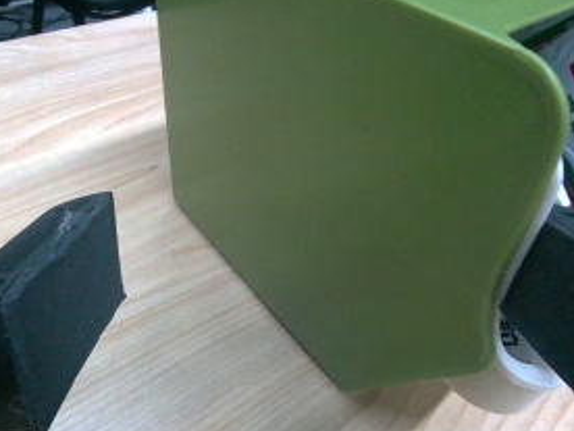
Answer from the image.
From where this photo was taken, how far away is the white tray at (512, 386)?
10.1 cm
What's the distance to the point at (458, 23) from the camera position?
7.7 cm
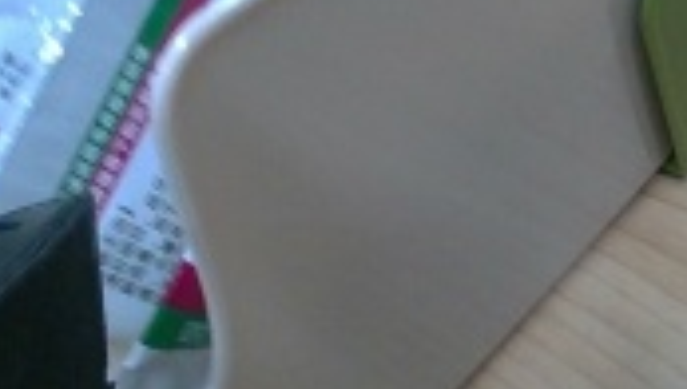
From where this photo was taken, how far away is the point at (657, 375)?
17.4 cm
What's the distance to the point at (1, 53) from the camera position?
15.9 cm
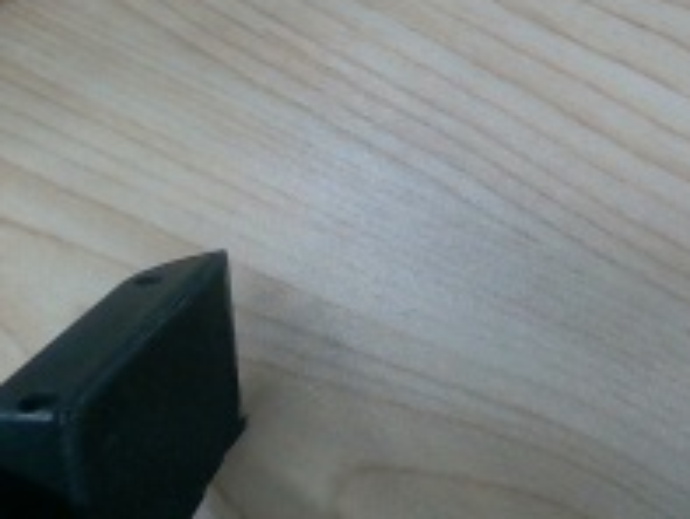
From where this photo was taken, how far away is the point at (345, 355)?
10.6 cm
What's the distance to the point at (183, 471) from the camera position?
7.8 cm
